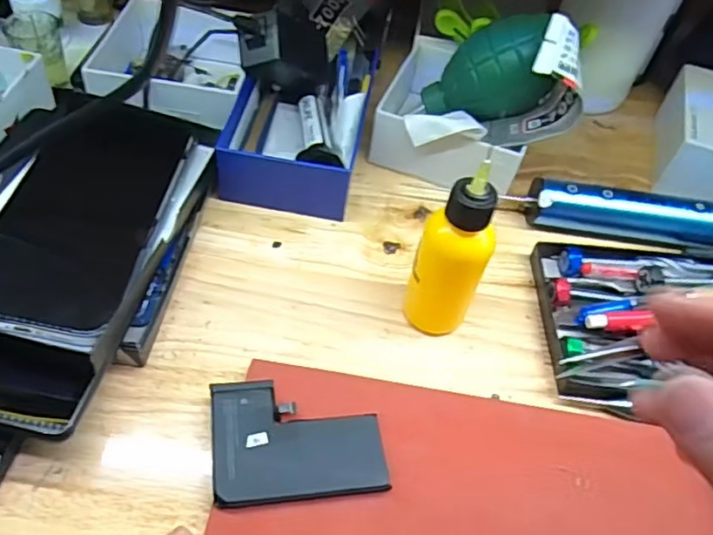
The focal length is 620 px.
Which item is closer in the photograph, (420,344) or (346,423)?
(346,423)

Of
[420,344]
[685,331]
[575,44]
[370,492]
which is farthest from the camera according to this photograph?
[575,44]

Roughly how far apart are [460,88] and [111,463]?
30.7 centimetres

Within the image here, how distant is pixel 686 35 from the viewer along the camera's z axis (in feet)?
1.640

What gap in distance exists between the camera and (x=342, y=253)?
374 mm

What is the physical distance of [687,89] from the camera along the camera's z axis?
1.495ft

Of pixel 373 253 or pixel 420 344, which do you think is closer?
pixel 420 344

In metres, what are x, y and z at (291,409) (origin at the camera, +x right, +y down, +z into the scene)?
(-0.031, 0.067, 0.290)

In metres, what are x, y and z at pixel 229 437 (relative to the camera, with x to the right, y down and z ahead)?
(-0.057, 0.076, 0.275)

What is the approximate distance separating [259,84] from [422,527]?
0.321 metres

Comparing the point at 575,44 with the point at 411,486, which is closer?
the point at 411,486

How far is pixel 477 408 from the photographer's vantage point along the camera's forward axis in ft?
1.033

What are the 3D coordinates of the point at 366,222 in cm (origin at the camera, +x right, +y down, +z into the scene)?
(0.6, -2.8, 39.1)

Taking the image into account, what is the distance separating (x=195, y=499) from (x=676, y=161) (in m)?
0.368

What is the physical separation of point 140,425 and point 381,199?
8.09 inches

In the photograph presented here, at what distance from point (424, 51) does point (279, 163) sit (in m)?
0.158

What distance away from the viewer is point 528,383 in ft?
1.085

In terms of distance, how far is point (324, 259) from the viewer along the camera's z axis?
14.55 inches

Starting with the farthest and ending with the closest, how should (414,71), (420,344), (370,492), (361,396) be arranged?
(414,71) > (420,344) > (361,396) > (370,492)

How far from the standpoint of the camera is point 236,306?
341 mm

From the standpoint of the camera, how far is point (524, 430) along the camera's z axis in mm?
309

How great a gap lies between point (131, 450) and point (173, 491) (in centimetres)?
2.9

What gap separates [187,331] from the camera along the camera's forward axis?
325mm
